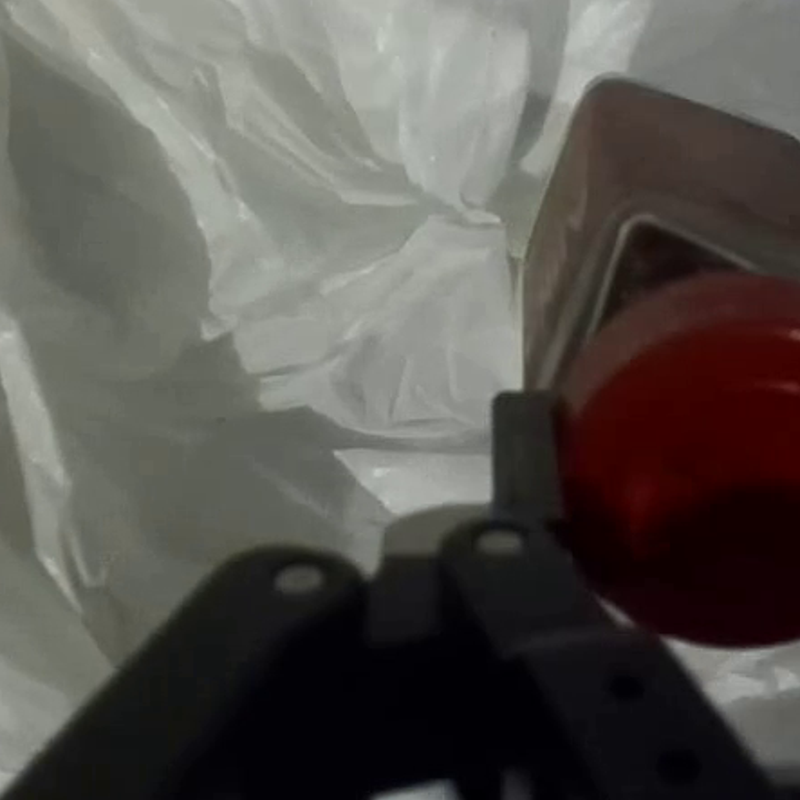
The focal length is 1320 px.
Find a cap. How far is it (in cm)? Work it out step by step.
Position in the image: (746, 437)
Edges: (745, 272), (755, 646)
Span in the image = √((755 − 745)² + (646 − 272)²) = 374 px
Real span ≈ 4.3 cm
Distance from the camera = focal length × real span ÷ span in the image = 1320 × 4.3 ÷ 374 = 15.2 cm
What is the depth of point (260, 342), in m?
0.304
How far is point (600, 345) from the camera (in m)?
0.155
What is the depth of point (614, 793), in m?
0.085
